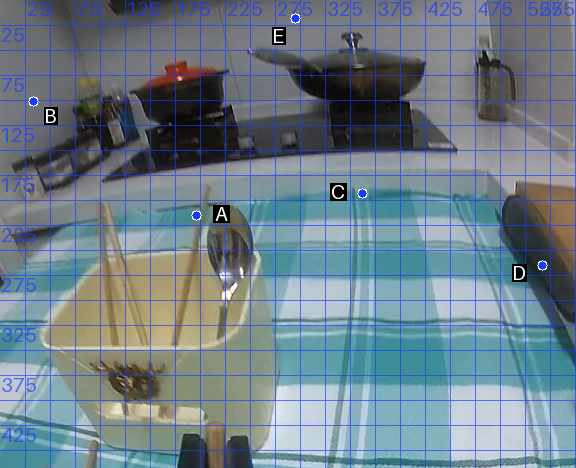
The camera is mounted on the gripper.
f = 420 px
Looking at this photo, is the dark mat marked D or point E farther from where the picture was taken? It would be point E.
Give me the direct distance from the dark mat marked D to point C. My estimate is 35.0 centimetres.
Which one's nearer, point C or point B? The closer one is point C.
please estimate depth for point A The depth is 74.2 centimetres.
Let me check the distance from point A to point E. The distance is about 73.9 centimetres.
